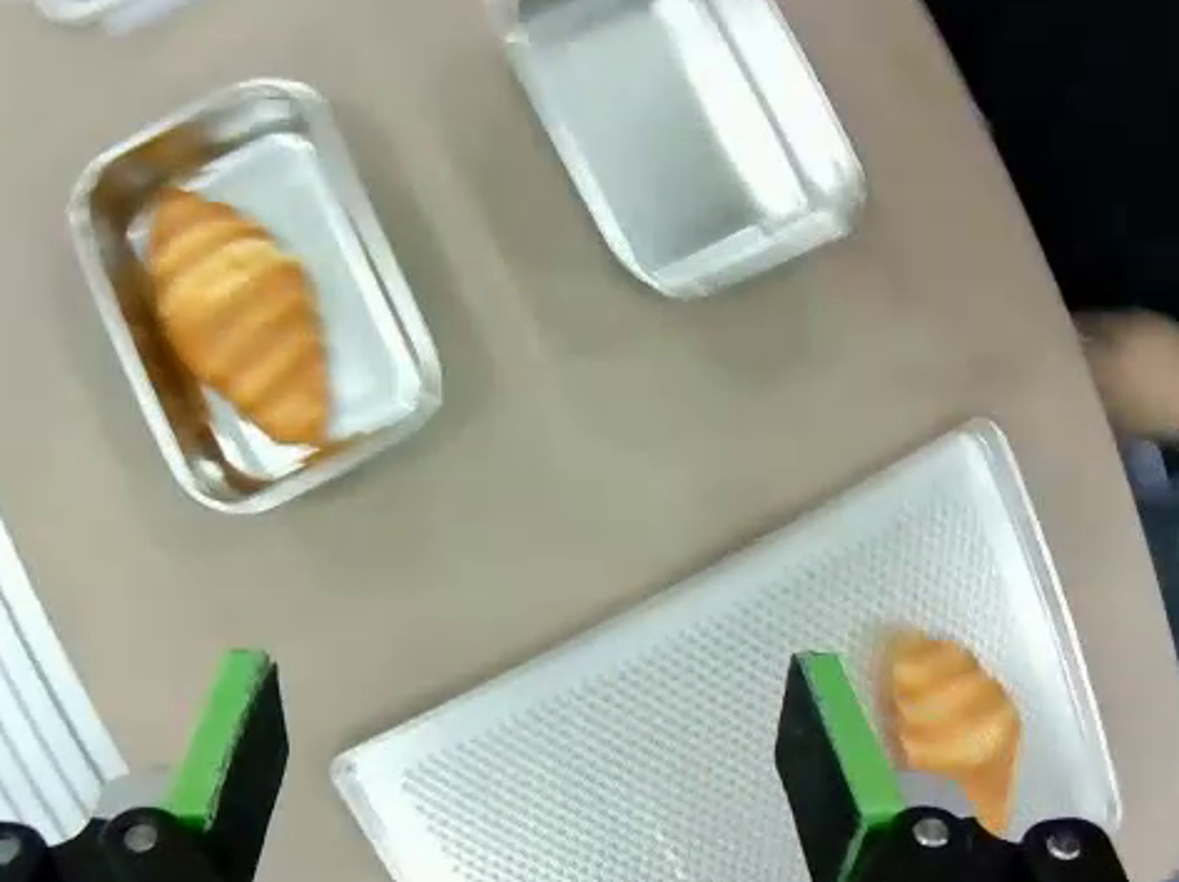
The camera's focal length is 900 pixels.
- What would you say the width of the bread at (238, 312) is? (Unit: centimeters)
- 7.3 centimetres
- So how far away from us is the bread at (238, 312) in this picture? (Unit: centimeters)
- 40.0 centimetres
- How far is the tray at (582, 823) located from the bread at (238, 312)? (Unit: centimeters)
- 31.7 centimetres
